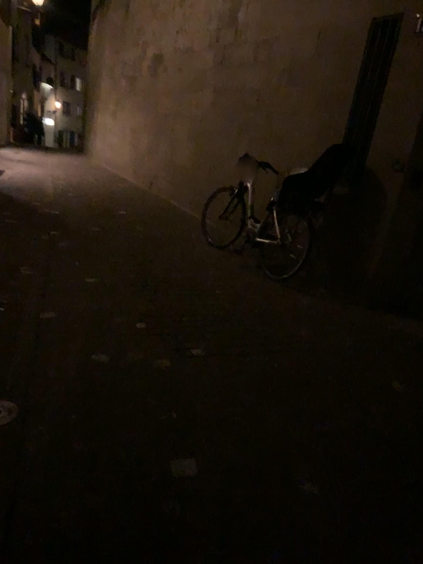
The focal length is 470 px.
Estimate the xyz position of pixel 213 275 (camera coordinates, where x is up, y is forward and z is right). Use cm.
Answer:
(0, 434, 3)

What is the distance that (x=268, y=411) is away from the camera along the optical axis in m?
2.37

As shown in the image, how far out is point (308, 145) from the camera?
15.7 ft

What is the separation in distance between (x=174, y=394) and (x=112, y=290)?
58.6 inches

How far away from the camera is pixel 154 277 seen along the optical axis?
4.12 meters

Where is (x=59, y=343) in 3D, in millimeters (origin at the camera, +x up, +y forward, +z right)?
(-407, 2811, -906)

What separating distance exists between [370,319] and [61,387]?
2463mm

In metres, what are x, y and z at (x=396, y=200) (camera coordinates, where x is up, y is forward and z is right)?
(0.61, 3.78, 1.50)

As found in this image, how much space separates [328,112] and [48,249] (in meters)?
3.02

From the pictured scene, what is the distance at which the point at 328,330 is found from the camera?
344 centimetres

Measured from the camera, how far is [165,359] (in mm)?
2799

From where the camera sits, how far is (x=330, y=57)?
4.42 meters

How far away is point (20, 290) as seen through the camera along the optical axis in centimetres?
350

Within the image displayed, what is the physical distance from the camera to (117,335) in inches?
119

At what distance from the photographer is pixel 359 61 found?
13.9 feet

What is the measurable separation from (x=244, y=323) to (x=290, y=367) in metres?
0.64
